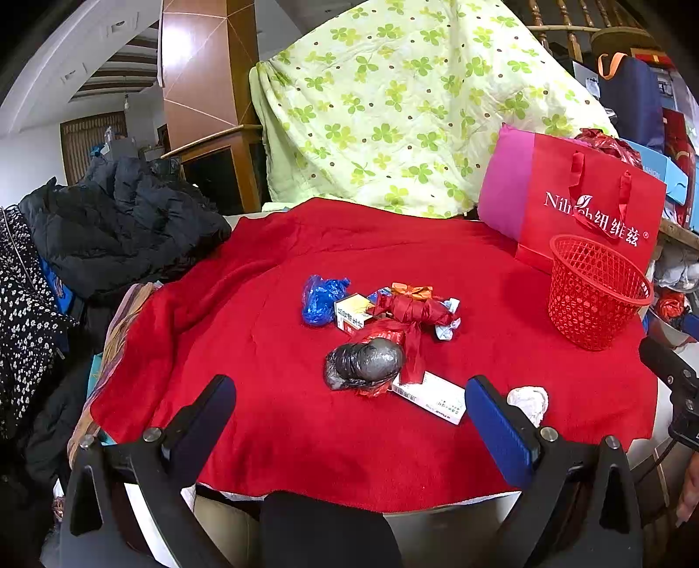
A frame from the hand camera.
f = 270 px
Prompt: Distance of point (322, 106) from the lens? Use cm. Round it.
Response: 93 centimeters

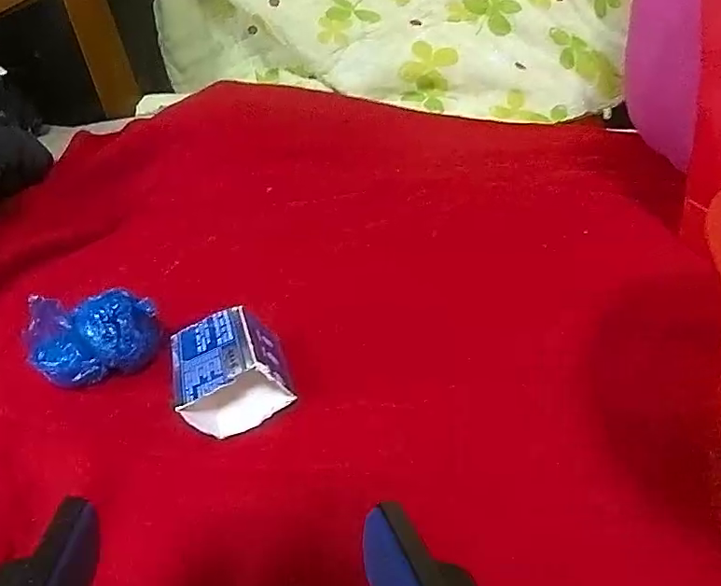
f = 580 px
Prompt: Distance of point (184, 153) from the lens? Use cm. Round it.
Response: 72 centimeters

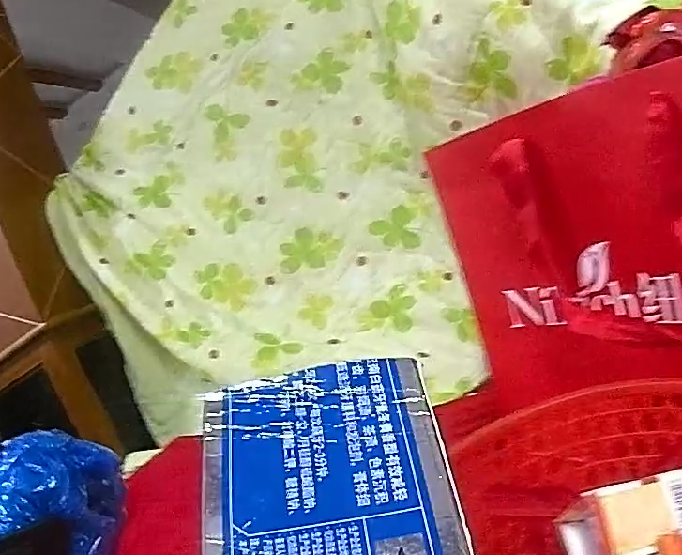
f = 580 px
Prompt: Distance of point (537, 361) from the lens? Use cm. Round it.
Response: 46 centimeters

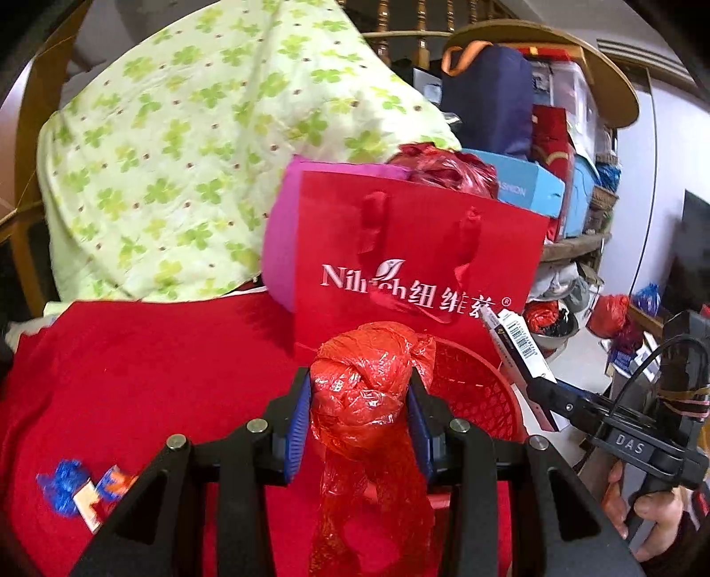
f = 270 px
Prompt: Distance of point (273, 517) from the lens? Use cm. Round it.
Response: 24 centimeters

